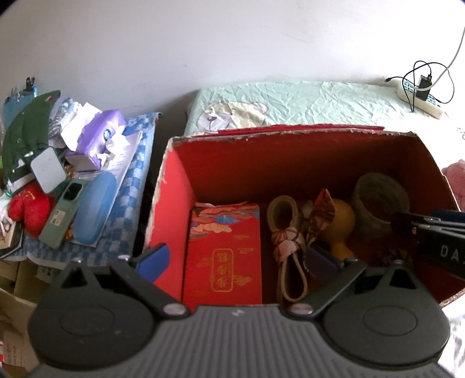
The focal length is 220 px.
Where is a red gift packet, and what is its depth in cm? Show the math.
Location: (225, 250)
Opposite edges: (185, 256), (261, 254)
Apparent size = √((261 - 185)² + (256 - 254)²) = 76 px
Physical size ≈ 8.4 cm
Distance = focal length · physical size / apparent size = 220 · 8.4 / 76 = 24.3 cm
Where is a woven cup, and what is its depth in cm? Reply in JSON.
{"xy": [381, 201], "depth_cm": 27.1}
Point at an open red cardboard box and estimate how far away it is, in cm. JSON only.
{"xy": [261, 163], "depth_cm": 24.4}
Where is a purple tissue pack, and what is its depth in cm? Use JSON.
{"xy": [99, 137], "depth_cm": 40.4}
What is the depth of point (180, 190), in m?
0.24
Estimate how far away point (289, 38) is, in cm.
44.1
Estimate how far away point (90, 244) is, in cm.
30.5
